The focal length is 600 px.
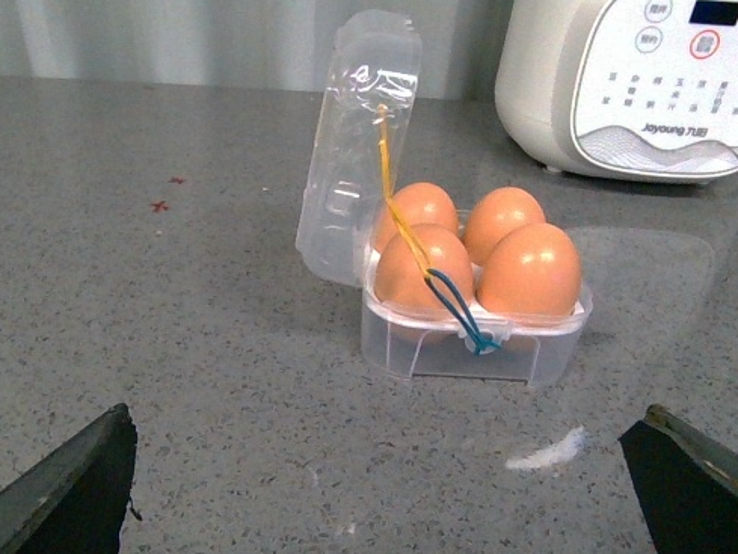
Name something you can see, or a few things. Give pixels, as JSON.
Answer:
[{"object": "thin blue-and-yellow cord", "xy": [420, 254]}]

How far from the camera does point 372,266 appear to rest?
268mm

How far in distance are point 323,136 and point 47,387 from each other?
153 mm

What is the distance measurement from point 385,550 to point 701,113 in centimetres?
39.7

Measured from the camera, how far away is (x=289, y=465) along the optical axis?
216 millimetres

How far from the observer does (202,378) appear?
253 mm

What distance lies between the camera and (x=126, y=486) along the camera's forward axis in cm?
9.3

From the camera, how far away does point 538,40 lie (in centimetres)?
47.6

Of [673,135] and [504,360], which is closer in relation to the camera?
[504,360]

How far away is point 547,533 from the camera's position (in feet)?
0.661

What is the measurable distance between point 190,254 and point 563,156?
301 mm

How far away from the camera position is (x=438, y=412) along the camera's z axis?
0.814ft

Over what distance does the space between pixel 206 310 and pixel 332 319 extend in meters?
0.064

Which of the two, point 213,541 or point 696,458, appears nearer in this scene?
point 696,458

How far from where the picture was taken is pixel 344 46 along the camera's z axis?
19.8cm

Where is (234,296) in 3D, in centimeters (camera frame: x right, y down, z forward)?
(-7.0, 1.0, 31.0)

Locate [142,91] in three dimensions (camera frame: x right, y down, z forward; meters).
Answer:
(-0.255, -0.209, 0.667)

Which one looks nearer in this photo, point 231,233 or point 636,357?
point 636,357
